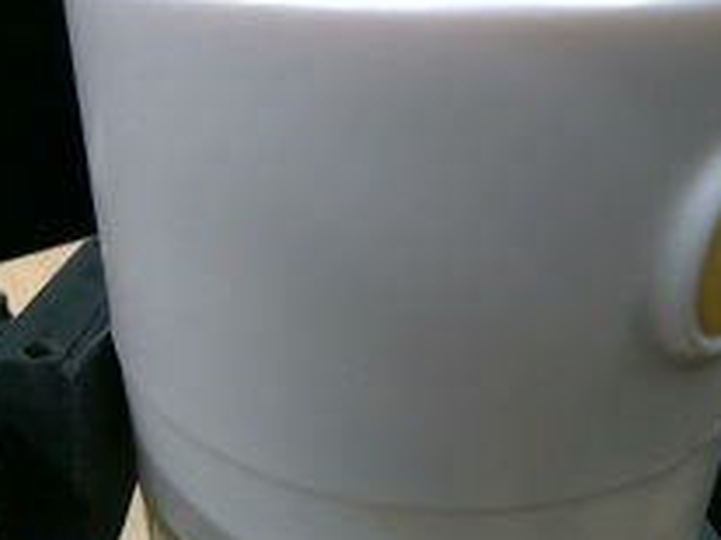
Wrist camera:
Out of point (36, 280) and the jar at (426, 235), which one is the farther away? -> point (36, 280)
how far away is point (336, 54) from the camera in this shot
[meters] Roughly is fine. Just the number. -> 0.04
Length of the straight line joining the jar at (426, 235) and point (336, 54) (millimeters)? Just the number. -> 13
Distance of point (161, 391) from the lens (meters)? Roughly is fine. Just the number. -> 0.07
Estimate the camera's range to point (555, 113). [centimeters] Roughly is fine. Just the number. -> 4
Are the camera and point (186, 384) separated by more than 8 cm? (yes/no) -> No
